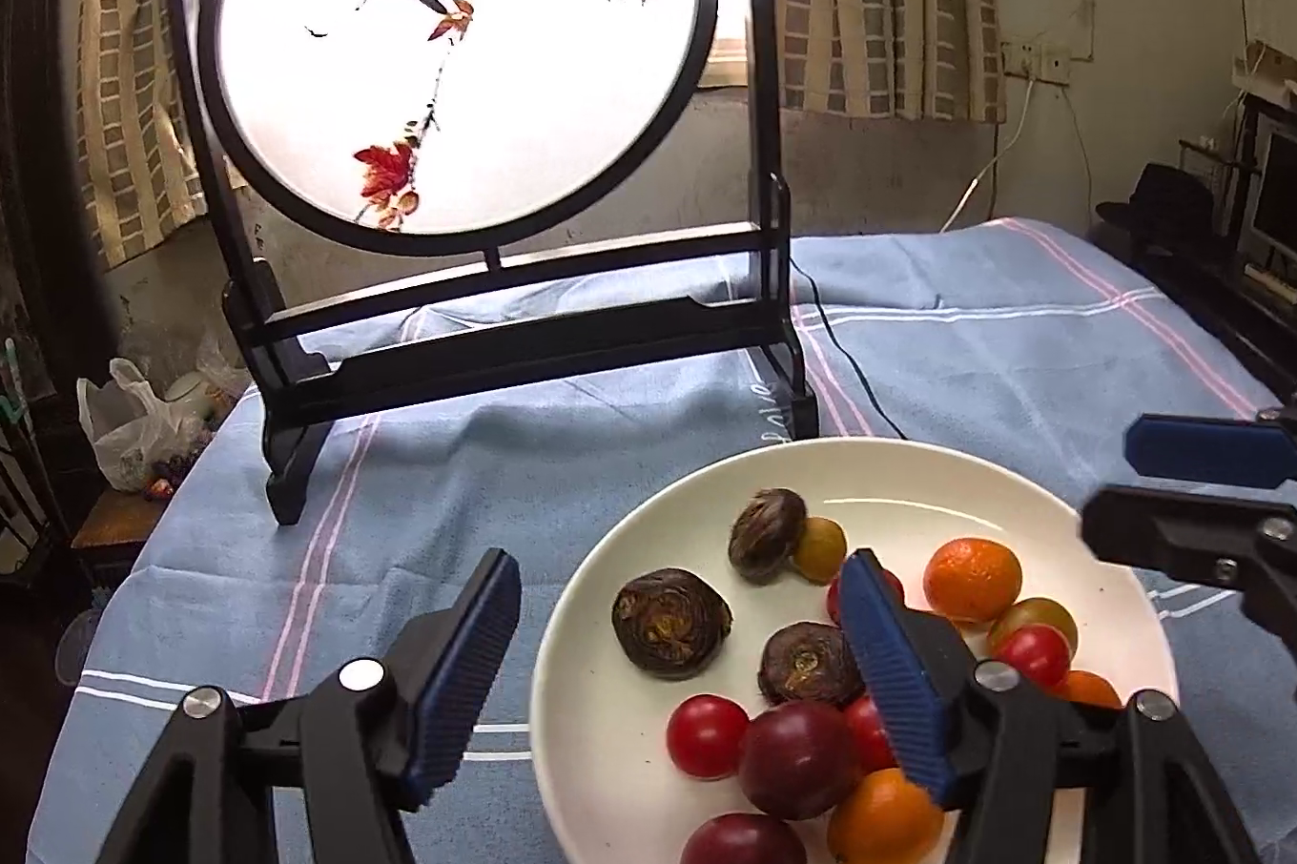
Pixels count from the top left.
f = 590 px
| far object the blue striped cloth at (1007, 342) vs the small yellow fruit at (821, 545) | the blue striped cloth |
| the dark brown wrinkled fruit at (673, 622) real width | 45mm |
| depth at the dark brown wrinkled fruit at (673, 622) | 215mm |
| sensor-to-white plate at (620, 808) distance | 170mm |
